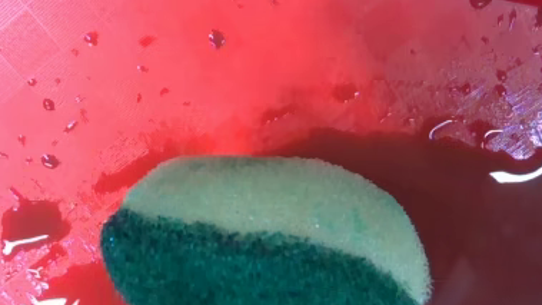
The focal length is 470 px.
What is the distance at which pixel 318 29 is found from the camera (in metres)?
0.120

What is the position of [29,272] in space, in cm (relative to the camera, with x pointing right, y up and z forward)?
(-7.0, -3.5, 12.9)

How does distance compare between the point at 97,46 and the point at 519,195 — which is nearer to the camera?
the point at 97,46

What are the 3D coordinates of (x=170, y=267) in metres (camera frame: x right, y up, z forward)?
(-0.016, -0.018, 0.071)

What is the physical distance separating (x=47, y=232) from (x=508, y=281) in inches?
5.59

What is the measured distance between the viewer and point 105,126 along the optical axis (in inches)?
4.74

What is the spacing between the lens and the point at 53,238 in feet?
0.416

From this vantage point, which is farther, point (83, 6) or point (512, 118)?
point (512, 118)

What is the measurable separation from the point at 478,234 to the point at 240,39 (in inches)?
3.63

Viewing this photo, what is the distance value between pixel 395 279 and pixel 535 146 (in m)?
0.084

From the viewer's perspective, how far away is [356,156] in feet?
0.430

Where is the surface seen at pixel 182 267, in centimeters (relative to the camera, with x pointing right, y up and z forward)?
(-1.4, -1.8, 7.1)

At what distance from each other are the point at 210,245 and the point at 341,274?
0.021 meters

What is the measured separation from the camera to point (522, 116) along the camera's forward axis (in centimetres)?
13.4

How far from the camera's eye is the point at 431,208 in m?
0.138

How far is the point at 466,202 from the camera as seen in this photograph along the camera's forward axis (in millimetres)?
139

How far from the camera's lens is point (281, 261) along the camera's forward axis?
7.2 centimetres

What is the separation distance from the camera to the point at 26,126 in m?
0.118

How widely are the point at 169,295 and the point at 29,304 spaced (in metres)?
0.084

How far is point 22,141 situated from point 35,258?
0.113 feet
